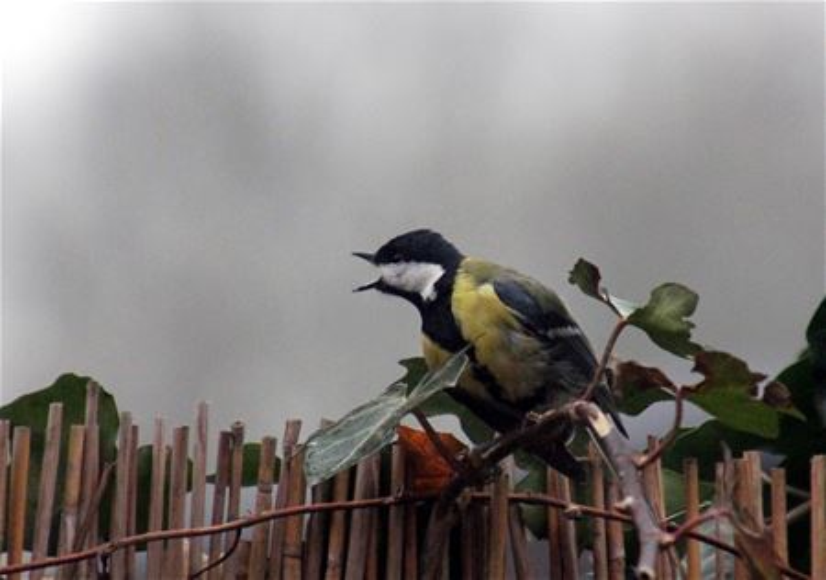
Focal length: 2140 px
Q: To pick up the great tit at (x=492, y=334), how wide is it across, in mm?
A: 56 mm.
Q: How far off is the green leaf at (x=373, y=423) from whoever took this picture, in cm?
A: 70.2 cm.
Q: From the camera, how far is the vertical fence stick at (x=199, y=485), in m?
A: 0.729 m.
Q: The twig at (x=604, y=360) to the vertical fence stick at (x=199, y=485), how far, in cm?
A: 15.3 cm.
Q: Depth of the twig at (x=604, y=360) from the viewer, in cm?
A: 66.8 cm.
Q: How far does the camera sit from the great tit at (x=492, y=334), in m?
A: 0.848 m.
